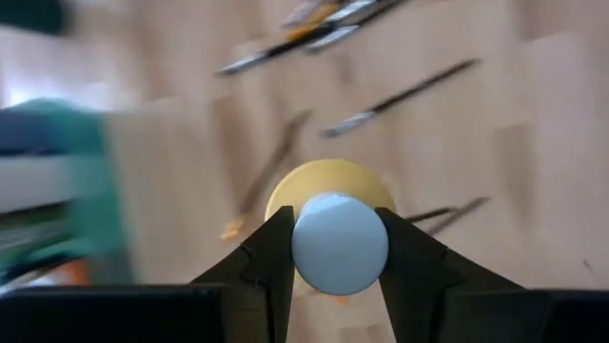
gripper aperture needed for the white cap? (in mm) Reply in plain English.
A gripper closing on the white cap needs an opening of about 27 mm.
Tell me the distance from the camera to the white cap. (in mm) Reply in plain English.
The distance between the lens and the white cap is 85 mm.
